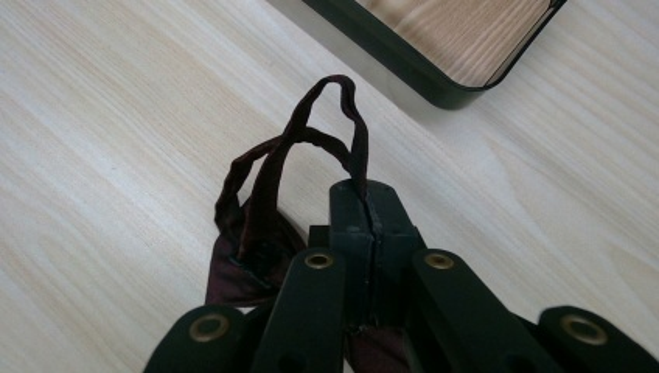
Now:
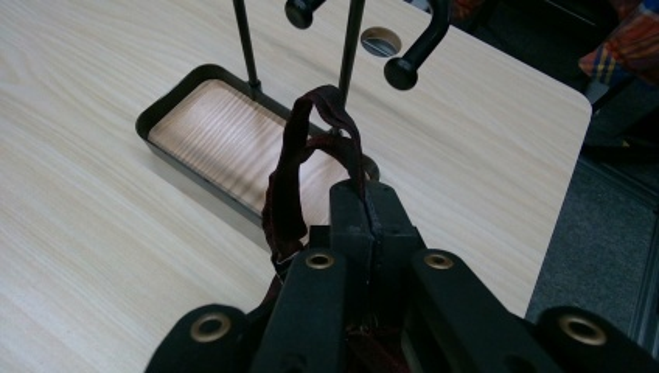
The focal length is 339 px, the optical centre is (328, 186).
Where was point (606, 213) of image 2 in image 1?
out of view
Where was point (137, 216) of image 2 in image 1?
[192, 23]
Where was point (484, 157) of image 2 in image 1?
out of view
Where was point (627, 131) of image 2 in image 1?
out of view
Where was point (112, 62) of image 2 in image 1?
out of view
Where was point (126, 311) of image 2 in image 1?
[184, 151]
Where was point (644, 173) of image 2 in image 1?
out of view
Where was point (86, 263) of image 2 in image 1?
[127, 82]
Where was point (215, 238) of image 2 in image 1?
[302, 64]
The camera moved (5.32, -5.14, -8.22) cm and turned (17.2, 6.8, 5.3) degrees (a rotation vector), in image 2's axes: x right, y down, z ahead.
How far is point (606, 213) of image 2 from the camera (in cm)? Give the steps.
Match in image 1: out of view, so can't triangulate
Estimated depth ≈ 110.9 cm
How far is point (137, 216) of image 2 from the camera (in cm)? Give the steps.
Match in image 1: (192, 23)
Lens distortion: small
With the camera's turn undone = (192, 23) rotated by (-17.2, -6.8, -5.3) degrees = (147, 144)
Disparity in y = 144 - 216 = -72 px
Pixels from centre = 144 - 186 = -42 px
Depth = (focal length × move down - pixels from centre × move ahead) / disparity = (339 × (-5.14) - (-42) × (-8.22)) / (-72) = (-1742.46 - 345.24) / (-72) = -2087.7 / (-72) = 29.0 cm
